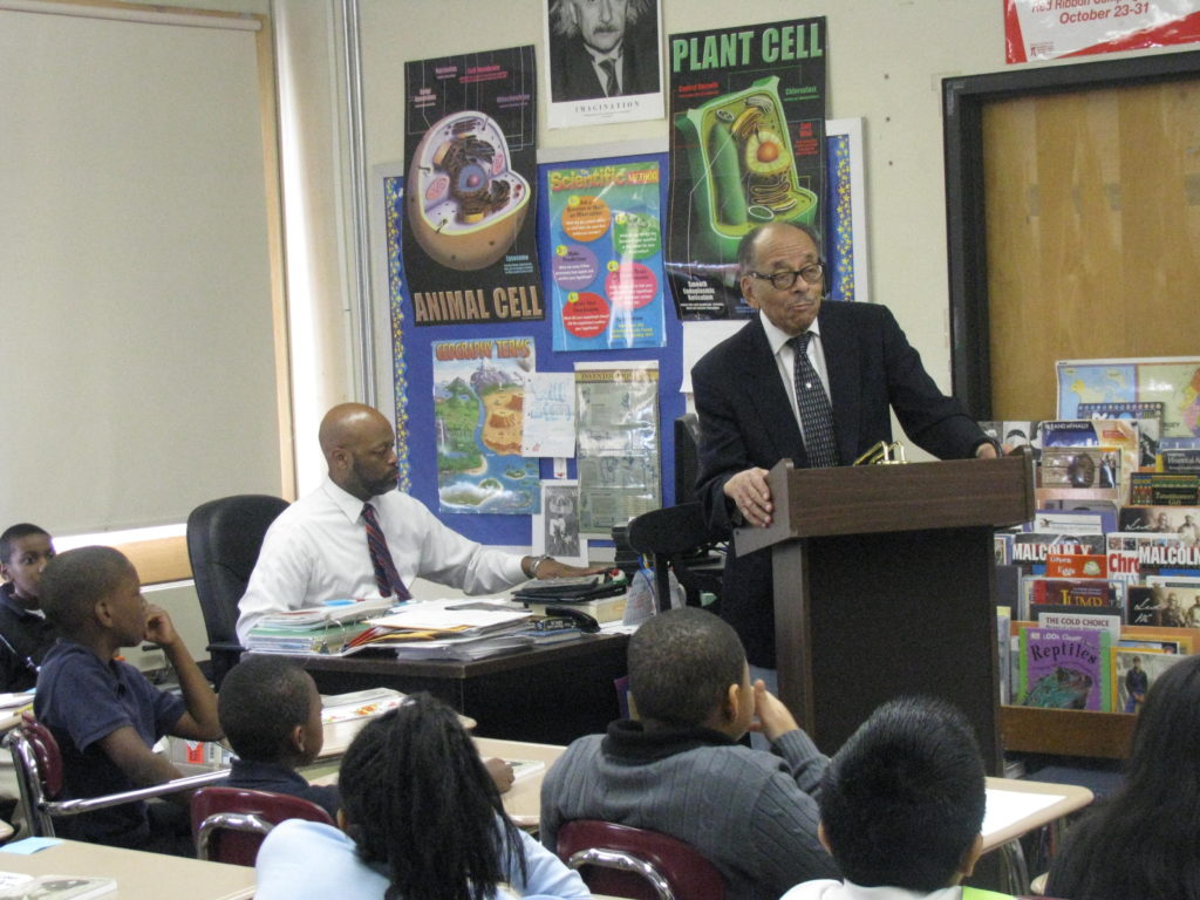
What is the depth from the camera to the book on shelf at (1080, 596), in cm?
408.2
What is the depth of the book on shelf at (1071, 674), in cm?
404.7
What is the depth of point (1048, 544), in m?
4.137
